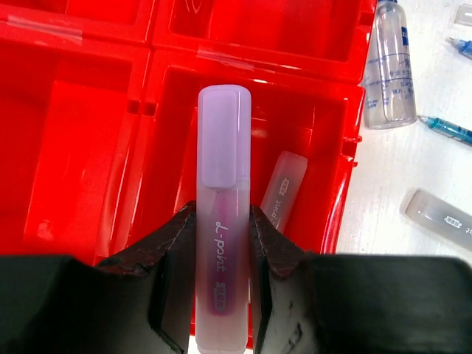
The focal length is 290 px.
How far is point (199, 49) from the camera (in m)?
0.160
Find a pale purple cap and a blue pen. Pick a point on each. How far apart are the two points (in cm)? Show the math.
Pale purple cap: at (223, 161), depth ~ 12.1 cm
Blue pen: at (443, 127), depth ~ 22.4 cm
Difference in the image plane ~ 17.1 cm
Depth difference = 22.4 - 12.1 = 10.3 cm
Total distance = sqrt(difference in the image plane**2 + depth difference**2) = sqrt(17.1**2 + 10.3**2) = 20.0 cm
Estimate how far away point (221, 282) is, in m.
0.122
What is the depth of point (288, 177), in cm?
21.7
